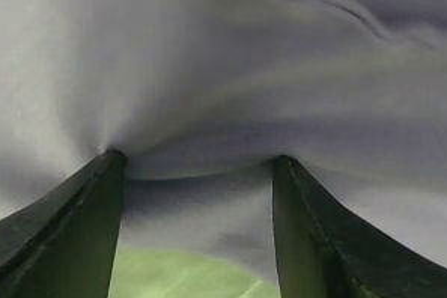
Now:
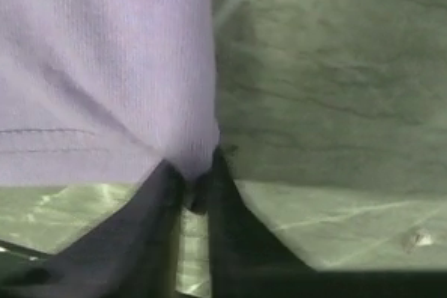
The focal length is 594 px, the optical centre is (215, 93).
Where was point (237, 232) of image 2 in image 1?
on the gripper
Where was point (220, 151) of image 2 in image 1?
on the gripper
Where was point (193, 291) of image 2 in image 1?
on the gripper
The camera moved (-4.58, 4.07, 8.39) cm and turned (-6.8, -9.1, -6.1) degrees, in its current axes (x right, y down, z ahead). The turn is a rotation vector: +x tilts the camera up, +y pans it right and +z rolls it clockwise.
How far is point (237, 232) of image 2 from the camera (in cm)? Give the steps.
Same point in image 1: it moves with the camera, so can't triangulate
Estimated depth ≈ 9.3 cm
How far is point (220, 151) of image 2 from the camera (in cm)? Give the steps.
Same point in image 1: it moves with the camera, so can't triangulate
Estimated depth ≈ 14.1 cm
